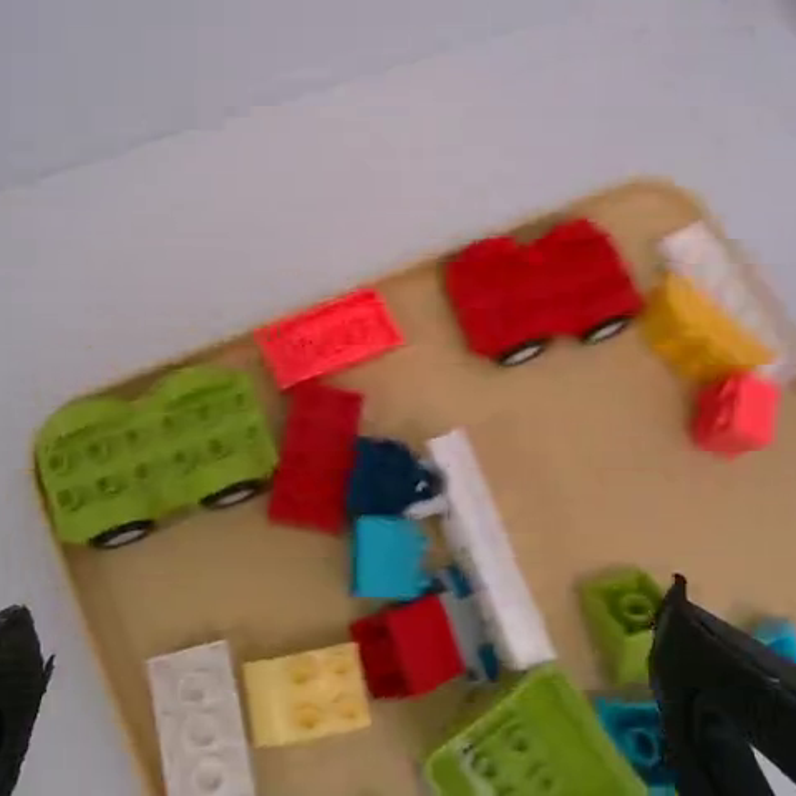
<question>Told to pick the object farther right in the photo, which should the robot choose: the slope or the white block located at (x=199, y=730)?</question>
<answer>the slope</answer>
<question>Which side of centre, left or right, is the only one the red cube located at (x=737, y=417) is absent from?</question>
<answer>left</answer>
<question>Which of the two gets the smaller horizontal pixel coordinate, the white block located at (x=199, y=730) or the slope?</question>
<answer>the white block</answer>
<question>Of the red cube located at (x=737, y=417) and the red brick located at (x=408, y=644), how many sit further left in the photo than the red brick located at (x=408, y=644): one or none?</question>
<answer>none</answer>
